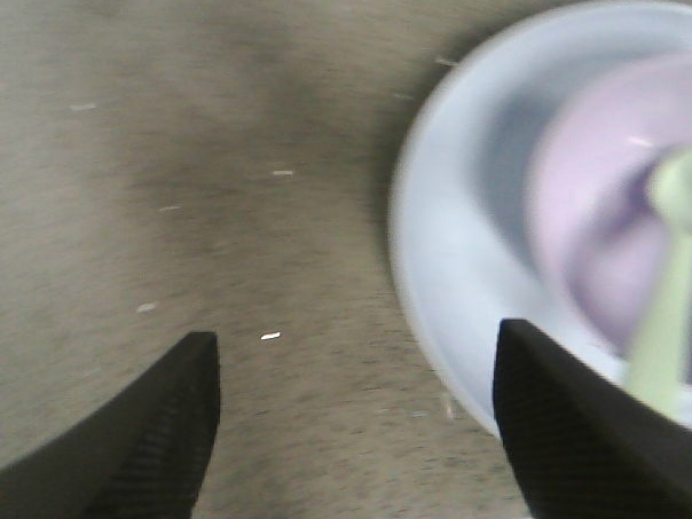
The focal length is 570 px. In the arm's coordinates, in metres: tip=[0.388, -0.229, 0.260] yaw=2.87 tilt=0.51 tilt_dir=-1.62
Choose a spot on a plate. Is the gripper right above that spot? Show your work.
Plate: at (464, 269)
Where the gripper would land: (389, 318)
Offset right in the picture ≈ 0.038 m
Offset up in the picture ≈ 0.025 m
Picture right, in the arm's axes = (cos(yaw), sin(yaw)) = (cos(2.87), sin(2.87)) = (-0.963, 0.268)
Picture up, in the arm's axes = (-sin(yaw), cos(yaw)) = (-0.268, -0.963)
Move = offset right × picture right + offset up × picture up = 0.038 × (-0.963, 0.268) + 0.025 × (-0.268, -0.963) = (-0.043, -0.014) m
New position = tip + move = (0.388, -0.229) + (-0.043, -0.014) = (0.345, -0.243) m
Distance to move = √((-0.043)² + (-0.014)²) = 0.045 m
Lined up (within 0.02 m)? 0.045 ≥ 0.02, so no
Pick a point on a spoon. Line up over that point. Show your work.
Spoon: at (689, 187)
Where the gripper would land: (389, 318)
Offset right in the picture ≈ 0.144 m
Offset up in the picture ≈ 0.066 m
Picture right, in the arm's axes = (cos(yaw), sin(yaw)) = (cos(2.87), sin(2.87)) = (-0.963, 0.268)
Picture up, in the arm's axes = (-sin(yaw), cos(yaw)) = (-0.268, -0.963)
Move = offset right × picture right + offset up × picture up = 0.144 × (-0.963, 0.268) + 0.066 × (-0.268, -0.963) = (-0.156, -0.025) m
New position = tip + move = (0.388, -0.229) + (-0.156, -0.025) = (0.232, -0.254) m
Distance to move = √((-0.156)² + (-0.025)²) = 0.158 m
Already lined up (within 0.02 m)? 0.158 ≥ 0.02, so no
